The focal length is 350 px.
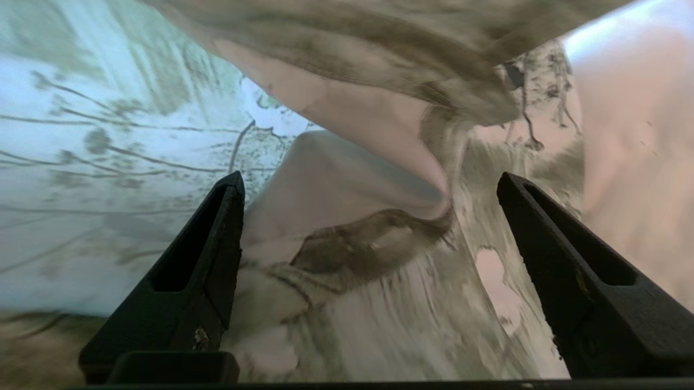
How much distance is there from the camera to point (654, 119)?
0.638ft

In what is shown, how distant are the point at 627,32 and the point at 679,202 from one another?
4.06 inches

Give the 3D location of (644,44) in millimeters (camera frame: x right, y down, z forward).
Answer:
(172, -89, 198)

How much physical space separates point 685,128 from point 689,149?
0.012 m

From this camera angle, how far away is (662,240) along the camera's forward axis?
0.627 ft

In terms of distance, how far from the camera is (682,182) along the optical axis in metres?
0.184

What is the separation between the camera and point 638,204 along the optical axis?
0.197m

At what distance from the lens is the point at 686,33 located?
186mm

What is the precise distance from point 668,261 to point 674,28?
13.0cm

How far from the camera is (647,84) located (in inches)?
7.76

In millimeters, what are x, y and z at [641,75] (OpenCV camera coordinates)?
(171, -71, 198)

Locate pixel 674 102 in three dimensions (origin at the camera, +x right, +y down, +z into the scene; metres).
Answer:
(0.181, -0.053, 0.189)

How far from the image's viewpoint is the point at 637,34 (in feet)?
0.656

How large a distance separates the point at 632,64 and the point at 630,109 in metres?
0.027

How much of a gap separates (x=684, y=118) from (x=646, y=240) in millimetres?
69

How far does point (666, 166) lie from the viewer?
19.0 cm

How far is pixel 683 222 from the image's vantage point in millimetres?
184
